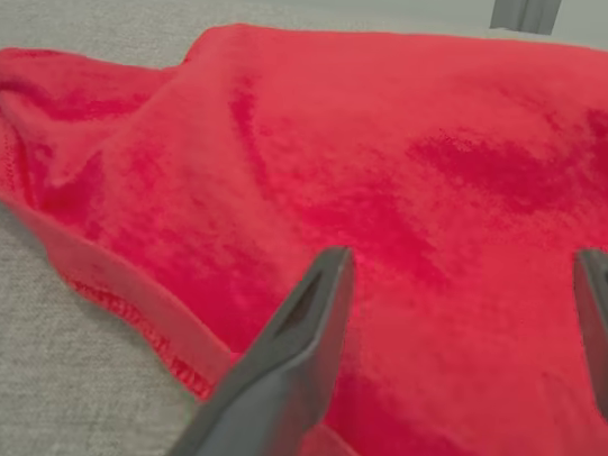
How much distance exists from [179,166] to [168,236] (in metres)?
0.022

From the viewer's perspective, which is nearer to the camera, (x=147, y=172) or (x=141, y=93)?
(x=147, y=172)

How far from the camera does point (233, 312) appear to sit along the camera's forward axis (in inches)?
5.53

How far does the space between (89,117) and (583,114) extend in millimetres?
163

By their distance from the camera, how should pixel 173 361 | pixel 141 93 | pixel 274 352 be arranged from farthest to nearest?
pixel 141 93 → pixel 173 361 → pixel 274 352

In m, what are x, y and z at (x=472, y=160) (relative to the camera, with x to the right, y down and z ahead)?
(0.050, -0.021, 0.158)

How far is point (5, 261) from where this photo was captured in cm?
17.8

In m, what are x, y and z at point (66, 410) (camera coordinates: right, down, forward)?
(-0.054, 0.043, 0.144)

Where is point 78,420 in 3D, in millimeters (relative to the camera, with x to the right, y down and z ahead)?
(-51, 45, 142)

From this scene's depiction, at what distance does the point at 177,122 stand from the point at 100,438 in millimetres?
89

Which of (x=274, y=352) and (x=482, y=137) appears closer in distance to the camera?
(x=274, y=352)

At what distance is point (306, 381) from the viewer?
83 mm

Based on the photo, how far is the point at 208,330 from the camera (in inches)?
5.47

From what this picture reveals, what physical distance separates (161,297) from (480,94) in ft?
0.354

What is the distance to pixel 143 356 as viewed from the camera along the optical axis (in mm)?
154

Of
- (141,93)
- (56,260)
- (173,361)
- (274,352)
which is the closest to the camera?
(274,352)

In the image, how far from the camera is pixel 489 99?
16.4 cm

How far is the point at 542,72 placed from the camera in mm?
162

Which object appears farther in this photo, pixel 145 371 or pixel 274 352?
pixel 145 371

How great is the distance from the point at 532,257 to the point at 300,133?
0.079 m

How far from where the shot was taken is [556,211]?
0.159m

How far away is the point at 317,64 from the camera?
19.9 cm

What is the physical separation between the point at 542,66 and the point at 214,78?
0.351 ft
